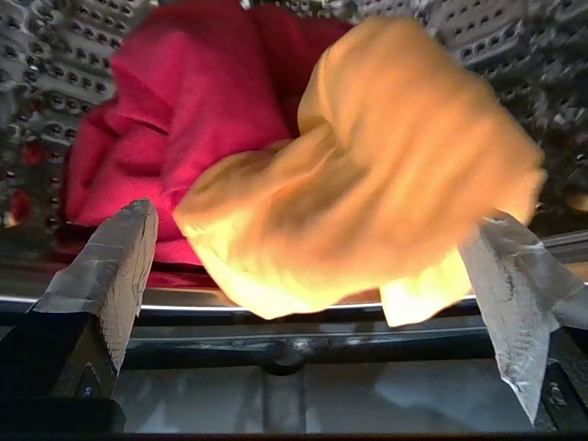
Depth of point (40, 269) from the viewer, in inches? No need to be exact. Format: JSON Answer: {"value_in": 8}
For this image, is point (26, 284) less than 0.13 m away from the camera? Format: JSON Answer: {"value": false}
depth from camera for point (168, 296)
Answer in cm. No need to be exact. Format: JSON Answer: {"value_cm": 25}
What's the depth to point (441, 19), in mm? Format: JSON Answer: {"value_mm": 376}
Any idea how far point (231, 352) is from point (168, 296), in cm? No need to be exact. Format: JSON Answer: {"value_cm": 6}
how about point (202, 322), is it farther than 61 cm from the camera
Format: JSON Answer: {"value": false}
